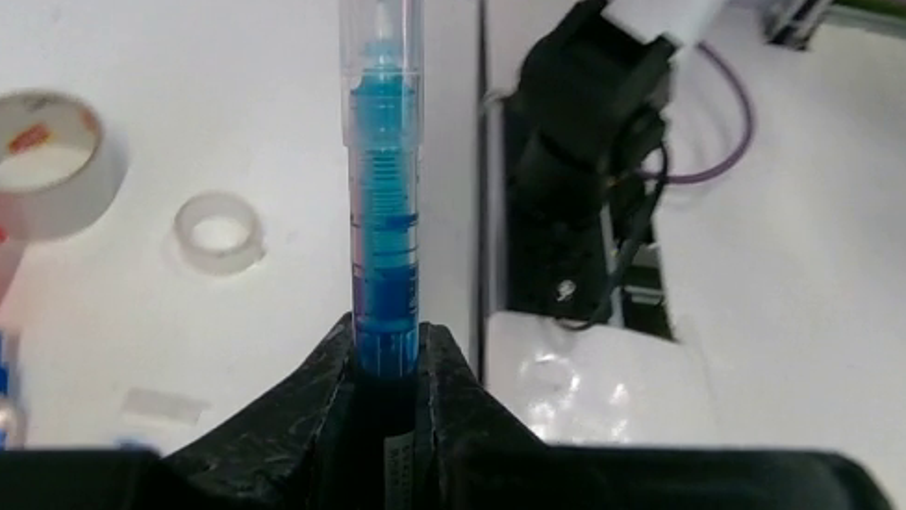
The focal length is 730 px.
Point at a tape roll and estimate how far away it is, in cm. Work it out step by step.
Location: (30, 156)
Edges: (2, 96), (70, 232)
Span in the image = √((70 - 2)² + (232 - 96)²) = 152 px
Actual span ≈ 9.7 cm
Distance = focal length × actual span / span in the image = 730 × 9.7 / 152 = 46.6 cm
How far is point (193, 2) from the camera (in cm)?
59.9
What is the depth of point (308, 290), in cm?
45.3
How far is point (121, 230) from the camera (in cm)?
45.6
